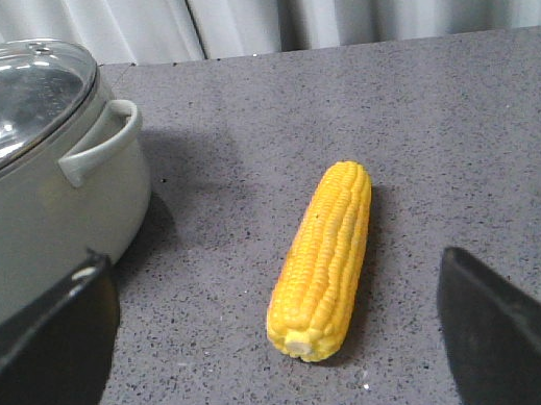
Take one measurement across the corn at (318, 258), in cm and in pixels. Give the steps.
Physical span ≈ 4.6 cm
Opposite edges: (290, 250), (360, 270)
Apparent span = sqrt((360 - 290)^2 + (270 - 250)^2) = 73 px
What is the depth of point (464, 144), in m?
0.448
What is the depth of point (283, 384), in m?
0.308
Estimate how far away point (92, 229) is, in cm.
36.4
